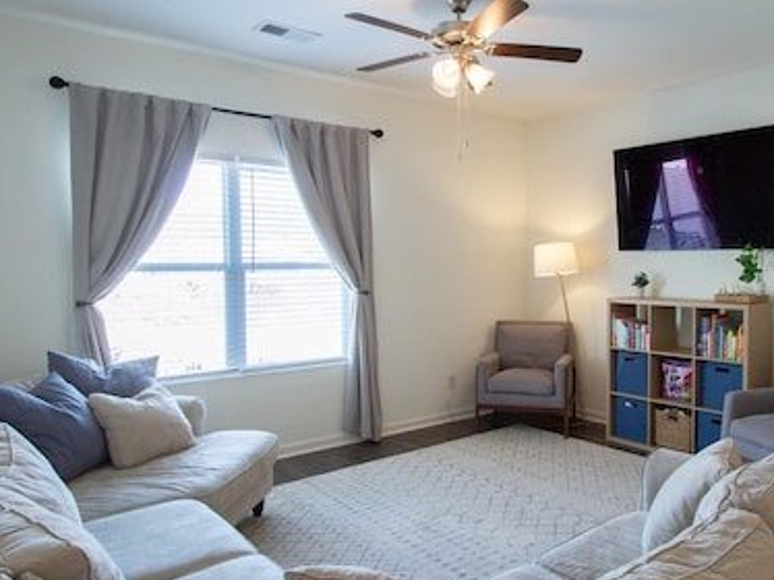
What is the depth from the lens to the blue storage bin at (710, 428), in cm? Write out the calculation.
Edge pixels: (699, 411), (699, 450)
True span parallel to the image plane ≈ 27.3 cm
Span in pixels = 450 - 411 = 39 px
Focal length ≈ 620 px
Depth = focal length × true span / span in pixels = 620 × 27.3 / 39 = 434.0 cm
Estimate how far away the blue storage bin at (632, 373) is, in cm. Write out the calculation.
Edge pixels: (629, 352), (629, 394)
True span parallel to the image plane ≈ 32.1 cm
Span in pixels = 394 - 352 = 42 px
Depth = focal length × true span / span in pixels = 620 × 32.1 / 42 = 473.9 cm
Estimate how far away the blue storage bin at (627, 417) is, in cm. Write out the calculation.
Edge pixels: (629, 398), (629, 442)
True span parallel to the image plane ≈ 33.4 cm
Span in pixels = 442 - 398 = 44 px
Depth = focal length × true span / span in pixels = 620 × 33.4 / 44 = 470.6 cm
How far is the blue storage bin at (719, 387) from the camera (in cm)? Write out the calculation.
Edge pixels: (720, 362), (720, 410)
True span parallel to the image plane ≈ 33.0 cm
Span in pixels = 410 - 362 = 48 px
Depth = focal length × true span / span in pixels = 620 × 33.0 / 48 = 426.2 cm
